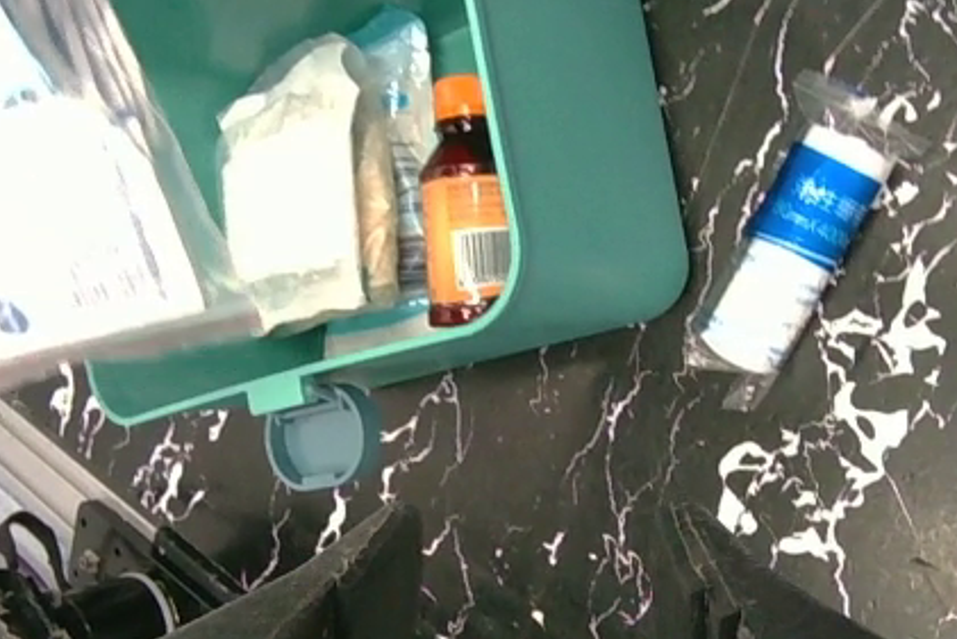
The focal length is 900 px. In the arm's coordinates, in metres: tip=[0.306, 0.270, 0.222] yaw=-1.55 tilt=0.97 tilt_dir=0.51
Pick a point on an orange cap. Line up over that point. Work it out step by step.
Orange cap: at (458, 92)
Going straight down, the gripper lands at: (867, 435)
Offset right in the picture ≈ -0.148 m
Offset up in the picture ≈ 0.131 m
Picture right, in the arm's axes = (cos(yaw), sin(yaw)) = (cos(-1.55), sin(-1.55)) = (0.021, -1.000)
Picture up, in the arm's axes = (-sin(yaw), cos(yaw)) = (1.000, 0.021)
Move = offset right × picture right + offset up × picture up = -0.148 × (0.021, -1.000) + 0.131 × (1.000, 0.021) = (0.128, 0.151) m
Goal = tip + move = (0.306, 0.270) + (0.128, 0.151) = (0.434, 0.421) m
Length of the move = √(0.128² + 0.151²) = 0.198 m
Lined up before the move (within 0.02 m)? 0.198 ≥ 0.02, so no
